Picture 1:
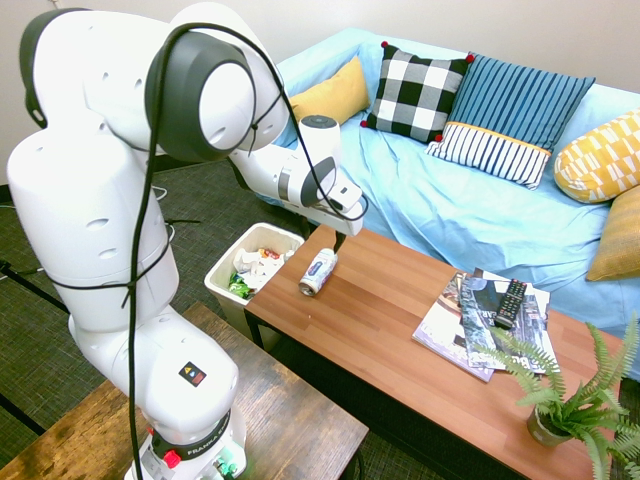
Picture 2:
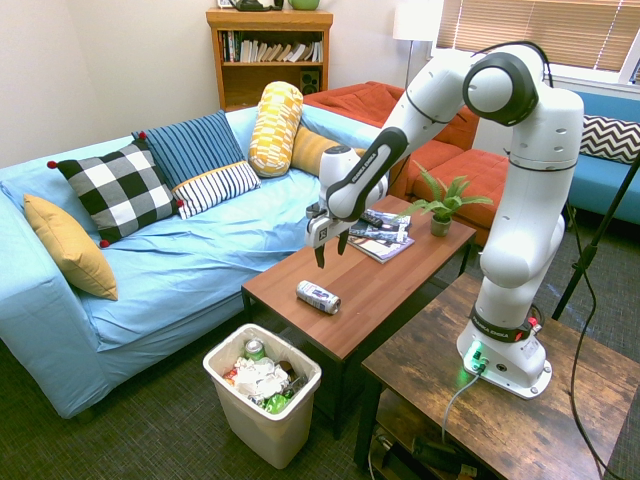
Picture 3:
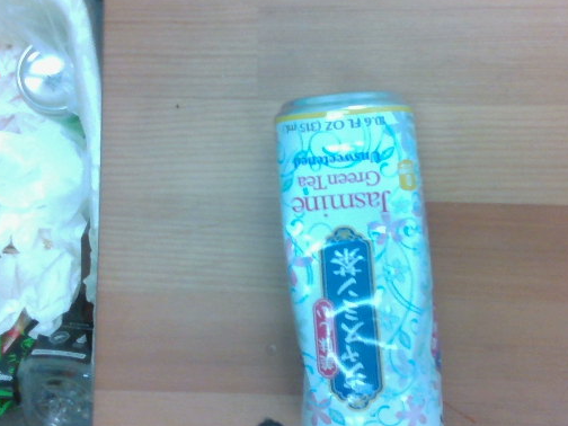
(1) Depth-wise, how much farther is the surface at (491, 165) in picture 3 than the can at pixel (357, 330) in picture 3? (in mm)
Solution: 40mm
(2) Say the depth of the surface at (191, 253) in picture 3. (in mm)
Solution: 304mm
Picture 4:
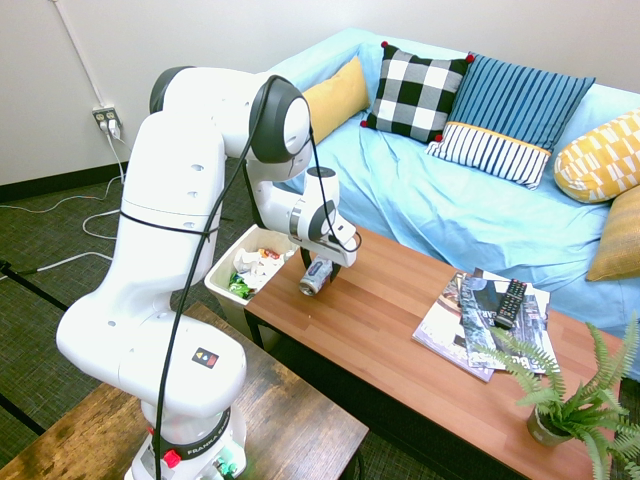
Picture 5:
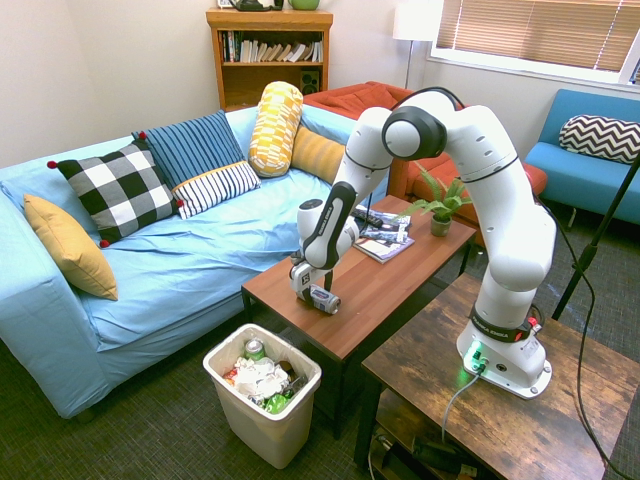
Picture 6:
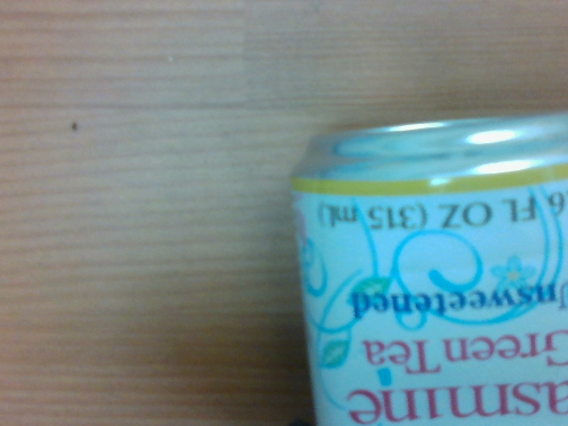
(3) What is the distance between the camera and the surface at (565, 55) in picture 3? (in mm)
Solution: 294mm
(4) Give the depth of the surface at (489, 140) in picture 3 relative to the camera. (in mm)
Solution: 296mm
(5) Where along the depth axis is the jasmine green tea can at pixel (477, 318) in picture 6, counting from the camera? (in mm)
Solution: 86mm
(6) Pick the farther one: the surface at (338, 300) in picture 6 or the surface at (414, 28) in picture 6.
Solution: the surface at (414, 28) in picture 6
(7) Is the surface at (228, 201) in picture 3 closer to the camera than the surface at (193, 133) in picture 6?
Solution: no
